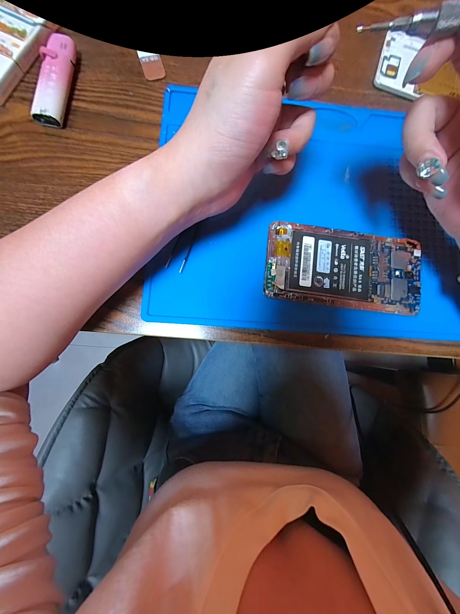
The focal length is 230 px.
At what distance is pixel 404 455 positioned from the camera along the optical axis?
0.44 meters

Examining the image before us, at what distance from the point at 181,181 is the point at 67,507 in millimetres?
450

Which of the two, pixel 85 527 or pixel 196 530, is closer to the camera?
pixel 196 530

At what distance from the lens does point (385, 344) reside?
0.21 m

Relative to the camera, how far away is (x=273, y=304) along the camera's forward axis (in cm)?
20.1

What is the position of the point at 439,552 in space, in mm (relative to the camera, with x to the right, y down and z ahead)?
(321, 377, 354)

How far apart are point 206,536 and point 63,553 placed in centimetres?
31.0

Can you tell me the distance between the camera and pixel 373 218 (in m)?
0.22

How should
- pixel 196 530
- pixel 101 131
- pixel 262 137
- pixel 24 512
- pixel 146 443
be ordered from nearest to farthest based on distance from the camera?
pixel 262 137 < pixel 24 512 < pixel 196 530 < pixel 101 131 < pixel 146 443

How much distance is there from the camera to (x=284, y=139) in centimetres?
14.0

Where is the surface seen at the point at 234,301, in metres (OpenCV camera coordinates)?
(0.004, -0.005, 0.200)

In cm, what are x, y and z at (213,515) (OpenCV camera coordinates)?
(-1.3, 16.1, 17.8)

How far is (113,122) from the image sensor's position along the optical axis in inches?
8.61

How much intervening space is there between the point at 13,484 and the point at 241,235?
23.5 centimetres

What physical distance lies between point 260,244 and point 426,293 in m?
0.16

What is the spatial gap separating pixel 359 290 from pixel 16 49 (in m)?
0.38

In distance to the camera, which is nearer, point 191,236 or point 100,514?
point 191,236

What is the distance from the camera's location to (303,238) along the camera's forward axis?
208 millimetres

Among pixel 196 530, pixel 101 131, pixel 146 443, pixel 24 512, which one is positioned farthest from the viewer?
pixel 146 443

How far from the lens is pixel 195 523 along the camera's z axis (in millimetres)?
173

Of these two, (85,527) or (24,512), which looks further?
(85,527)

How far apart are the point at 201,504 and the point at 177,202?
0.23m

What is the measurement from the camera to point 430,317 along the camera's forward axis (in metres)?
0.21
